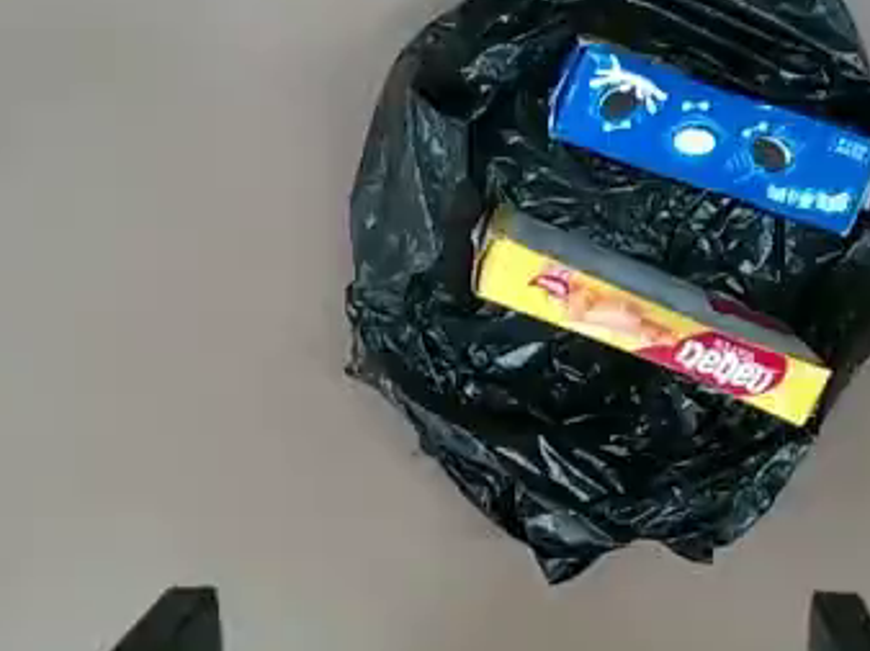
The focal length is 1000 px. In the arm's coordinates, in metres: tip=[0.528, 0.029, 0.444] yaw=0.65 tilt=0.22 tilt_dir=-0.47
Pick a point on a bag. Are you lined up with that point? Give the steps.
Bag: at (516, 428)
Spot straight below the gripper: (498, 132)
Gap right in the picture ≈ 0.004 m
Gap up in the picture ≈ -0.173 m
Picture right, in the arm's axes = (cos(yaw), sin(yaw)) = (cos(0.65), sin(0.65)) = (0.796, 0.605)
Picture up, in the arm's axes = (-sin(yaw), cos(yaw)) = (-0.605, 0.796)
Move = gap right × picture right + gap up × picture up = 0.004 × (0.796, 0.605) + (-0.173) × (-0.605, 0.796) = (0.108, -0.135) m
Goal = tip + move = (0.528, 0.029) + (0.108, -0.135) = (0.636, -0.106) m
Length of the move = √(0.108² + (-0.135)²) = 0.173 m
Lined up (within 0.02 m)? 0.173 ≥ 0.02, so no
